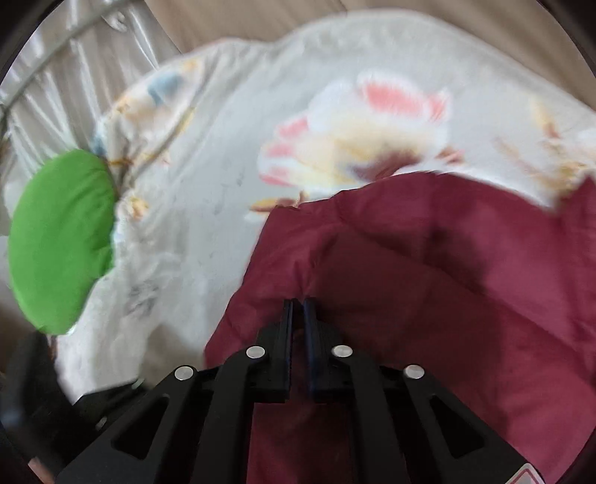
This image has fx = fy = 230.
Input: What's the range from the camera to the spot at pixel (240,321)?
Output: Maybe 4.9 in.
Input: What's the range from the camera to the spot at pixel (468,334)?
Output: Maybe 3.1 in.
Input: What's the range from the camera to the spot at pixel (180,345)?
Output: Maybe 6.1 in.
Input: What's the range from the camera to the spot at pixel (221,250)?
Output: Maybe 7.5 in.
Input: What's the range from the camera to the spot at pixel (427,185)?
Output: Maybe 4.6 in.
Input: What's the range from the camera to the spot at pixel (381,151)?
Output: Maybe 6.4 in.
